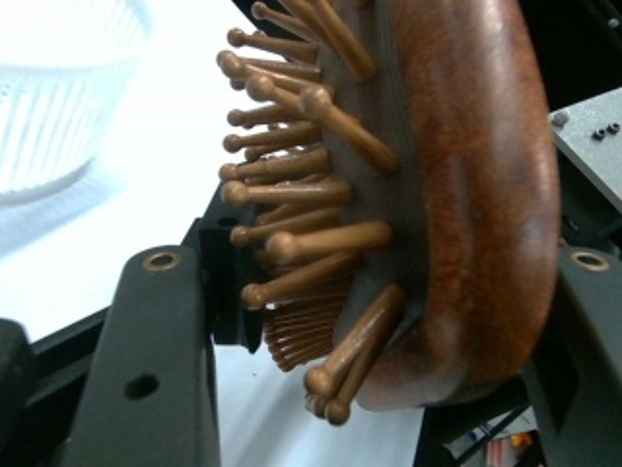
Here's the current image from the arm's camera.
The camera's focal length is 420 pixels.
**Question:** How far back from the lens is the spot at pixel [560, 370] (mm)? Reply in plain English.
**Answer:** The photo places the spot at pixel [560, 370] at a depth of 74 mm.

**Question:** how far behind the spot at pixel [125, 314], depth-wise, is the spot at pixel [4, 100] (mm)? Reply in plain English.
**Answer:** The distance from the camera to the spot at pixel [4, 100] minus the distance to the spot at pixel [125, 314] comes out to 100 mm.

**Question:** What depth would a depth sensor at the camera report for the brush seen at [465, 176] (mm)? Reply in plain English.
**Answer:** The distance between the camera and the brush seen at [465, 176] comes out to 56 mm.

